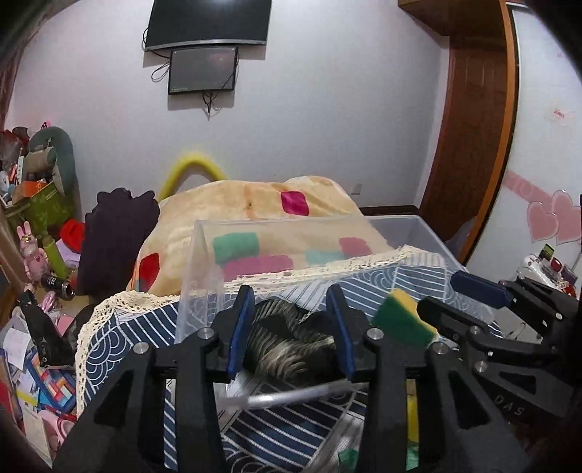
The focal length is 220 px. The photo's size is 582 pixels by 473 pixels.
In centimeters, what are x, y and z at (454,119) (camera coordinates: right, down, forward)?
(148.4, -105.8, 142.7)

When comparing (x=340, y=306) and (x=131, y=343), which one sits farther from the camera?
(x=131, y=343)

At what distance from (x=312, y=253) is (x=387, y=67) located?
179.8 centimetres

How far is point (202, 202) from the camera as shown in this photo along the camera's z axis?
610mm

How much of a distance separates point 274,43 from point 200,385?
5.041 ft

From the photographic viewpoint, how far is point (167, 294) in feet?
1.338

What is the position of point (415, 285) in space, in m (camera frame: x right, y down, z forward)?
(0.156, 0.063, 0.247)

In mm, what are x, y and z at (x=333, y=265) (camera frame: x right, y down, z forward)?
(50, 36, 266)

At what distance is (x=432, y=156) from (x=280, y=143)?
1.527 m

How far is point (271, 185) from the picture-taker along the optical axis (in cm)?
73.0

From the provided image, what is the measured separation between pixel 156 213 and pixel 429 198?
7.386 ft

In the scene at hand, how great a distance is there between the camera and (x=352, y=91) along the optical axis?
1310 millimetres

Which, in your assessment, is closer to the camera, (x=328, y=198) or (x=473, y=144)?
(x=328, y=198)

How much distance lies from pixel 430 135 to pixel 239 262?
90.30 inches

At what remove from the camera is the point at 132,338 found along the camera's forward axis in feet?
0.528

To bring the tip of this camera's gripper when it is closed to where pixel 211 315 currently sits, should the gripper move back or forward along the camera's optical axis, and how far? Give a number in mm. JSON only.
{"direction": "forward", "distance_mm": 53}

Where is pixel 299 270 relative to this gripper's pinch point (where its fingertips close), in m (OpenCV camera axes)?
(0.010, 0.006, 0.126)

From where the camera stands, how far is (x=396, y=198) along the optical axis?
203.2 centimetres

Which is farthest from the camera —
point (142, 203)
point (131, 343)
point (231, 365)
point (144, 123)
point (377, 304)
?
point (144, 123)

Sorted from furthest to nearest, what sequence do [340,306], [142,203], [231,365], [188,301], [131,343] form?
[142,203]
[131,343]
[188,301]
[340,306]
[231,365]

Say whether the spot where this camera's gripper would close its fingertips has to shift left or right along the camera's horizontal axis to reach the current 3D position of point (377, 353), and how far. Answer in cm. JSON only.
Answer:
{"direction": "right", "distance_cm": 3.0}

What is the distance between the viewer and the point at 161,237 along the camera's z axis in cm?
50.0

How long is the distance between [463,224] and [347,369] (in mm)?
2097

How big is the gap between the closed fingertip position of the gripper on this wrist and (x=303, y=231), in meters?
0.107

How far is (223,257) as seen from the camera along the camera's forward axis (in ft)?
0.740

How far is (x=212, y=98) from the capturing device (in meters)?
1.085

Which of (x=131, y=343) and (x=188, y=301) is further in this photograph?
(x=131, y=343)
